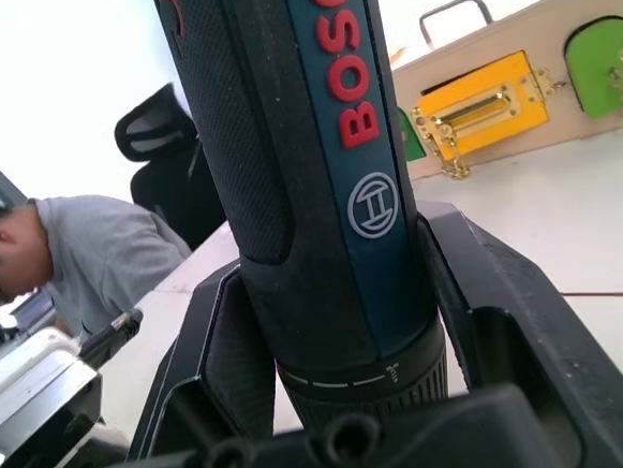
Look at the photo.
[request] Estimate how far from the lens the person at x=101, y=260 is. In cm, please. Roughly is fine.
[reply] 86 centimeters.
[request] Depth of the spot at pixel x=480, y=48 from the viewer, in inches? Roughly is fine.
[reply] 13 inches.
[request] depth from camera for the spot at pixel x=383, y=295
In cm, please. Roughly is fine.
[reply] 7 centimeters.
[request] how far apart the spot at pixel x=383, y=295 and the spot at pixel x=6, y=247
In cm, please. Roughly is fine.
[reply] 102 centimeters.
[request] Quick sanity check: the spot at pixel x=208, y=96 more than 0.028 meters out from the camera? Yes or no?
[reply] Yes.
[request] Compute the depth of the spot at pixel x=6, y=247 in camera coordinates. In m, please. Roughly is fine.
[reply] 0.86 meters.
